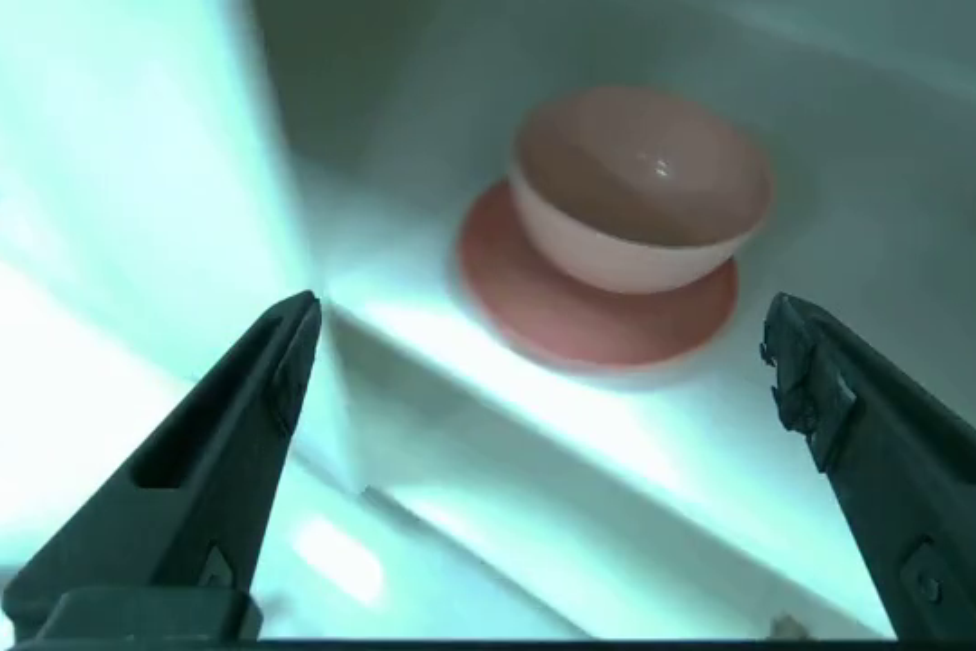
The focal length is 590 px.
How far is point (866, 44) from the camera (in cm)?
52.7
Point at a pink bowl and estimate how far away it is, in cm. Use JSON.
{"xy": [640, 179], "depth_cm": 35.4}
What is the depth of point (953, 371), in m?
0.33
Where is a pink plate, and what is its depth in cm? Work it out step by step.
Pixel: (584, 326)
Endpoints: (459, 249), (712, 335)
Size in pixels = √((712 - 459)² + (335 - 249)²) = 267 px
Physical size ≈ 15.2 cm
Depth = focal length · physical size / size in pixels = 590 · 15.2 / 267 = 33.6 cm
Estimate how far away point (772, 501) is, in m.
0.28
